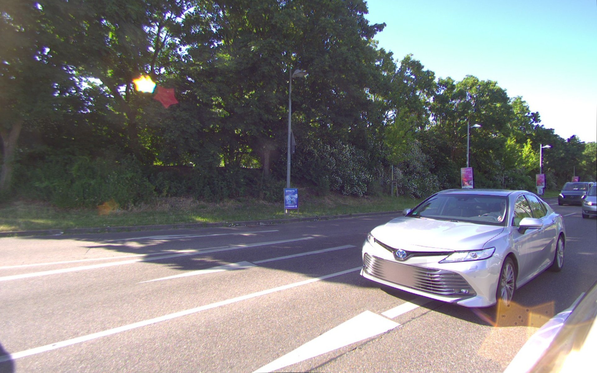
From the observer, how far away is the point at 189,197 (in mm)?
14036

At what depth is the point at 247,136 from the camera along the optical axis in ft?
50.2

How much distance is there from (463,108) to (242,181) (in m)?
21.3

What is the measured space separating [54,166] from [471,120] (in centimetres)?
3009

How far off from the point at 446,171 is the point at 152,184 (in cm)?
2596

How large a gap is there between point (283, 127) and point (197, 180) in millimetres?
4776

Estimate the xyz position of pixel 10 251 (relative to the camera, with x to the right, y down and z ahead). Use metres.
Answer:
(-6.09, 1.42, 6.62)

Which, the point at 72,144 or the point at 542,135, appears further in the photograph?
the point at 542,135

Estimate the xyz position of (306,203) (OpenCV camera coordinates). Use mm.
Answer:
(677, 1081, 16890)

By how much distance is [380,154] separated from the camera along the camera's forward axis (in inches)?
1005

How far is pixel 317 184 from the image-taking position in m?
19.9

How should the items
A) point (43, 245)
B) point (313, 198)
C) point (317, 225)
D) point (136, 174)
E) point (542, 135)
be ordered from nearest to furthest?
point (43, 245)
point (317, 225)
point (136, 174)
point (313, 198)
point (542, 135)

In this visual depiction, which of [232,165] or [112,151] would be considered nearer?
[112,151]

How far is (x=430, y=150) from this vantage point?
1195 inches

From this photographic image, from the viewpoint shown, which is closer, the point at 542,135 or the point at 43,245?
the point at 43,245

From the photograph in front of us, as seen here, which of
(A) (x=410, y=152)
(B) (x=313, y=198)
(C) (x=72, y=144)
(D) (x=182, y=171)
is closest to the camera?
(C) (x=72, y=144)

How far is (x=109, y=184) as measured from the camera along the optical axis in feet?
39.9

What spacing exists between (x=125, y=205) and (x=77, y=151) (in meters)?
3.08

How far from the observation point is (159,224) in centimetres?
1017

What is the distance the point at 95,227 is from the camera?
939 cm

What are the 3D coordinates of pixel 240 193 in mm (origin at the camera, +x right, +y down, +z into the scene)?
(-2627, 514, 15141)

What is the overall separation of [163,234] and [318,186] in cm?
1096

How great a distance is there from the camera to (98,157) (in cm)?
1571
